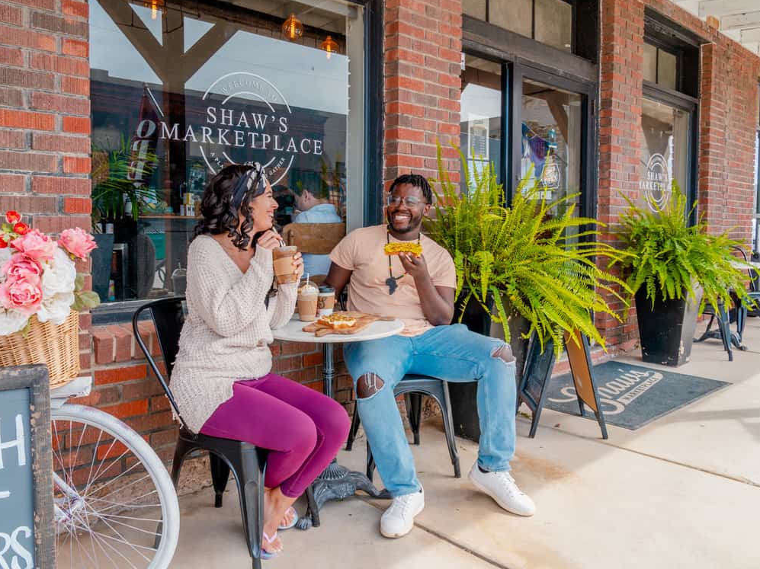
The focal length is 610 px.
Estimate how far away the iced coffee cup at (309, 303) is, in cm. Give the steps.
Edge pixels: (309, 279), (304, 321)
Real span ≈ 17.4 cm
Span in pixels = √((309 - 304)² + (321 - 279)²) = 42 px
Distance from the camera = focal length × real span / span in pixels = 610 × 17.4 / 42 = 252.7 cm
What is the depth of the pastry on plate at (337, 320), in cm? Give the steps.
Edge pixels: (319, 325), (356, 316)
Real span ≈ 14.3 cm
Span in pixels = √((356 - 319)² + (325 - 316)²) = 38 px
Distance from the camera = focal length × real span / span in pixels = 610 × 14.3 / 38 = 229.6 cm
